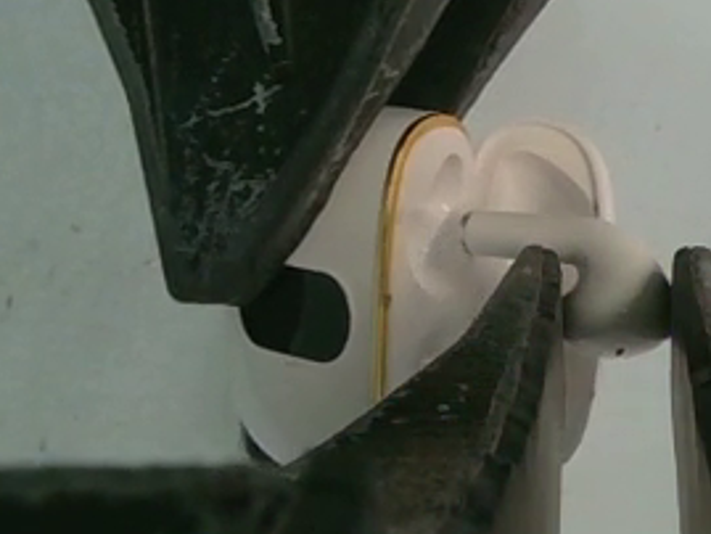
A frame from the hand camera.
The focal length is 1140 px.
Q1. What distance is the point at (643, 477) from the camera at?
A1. 63.9 cm.

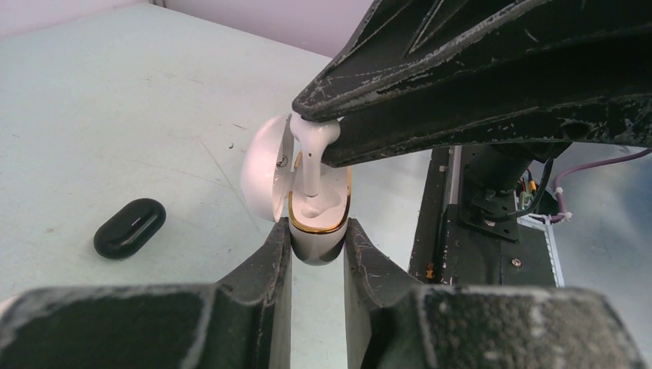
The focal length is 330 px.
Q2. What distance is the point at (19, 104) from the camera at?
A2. 41.8 cm.

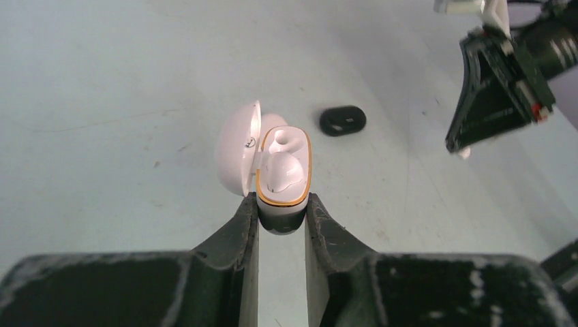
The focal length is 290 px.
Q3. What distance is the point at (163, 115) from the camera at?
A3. 31.6 cm.

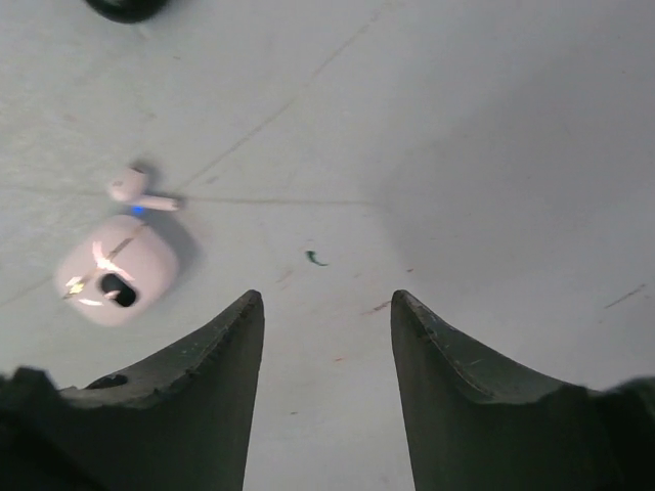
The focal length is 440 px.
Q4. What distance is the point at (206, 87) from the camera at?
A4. 20.0 cm.

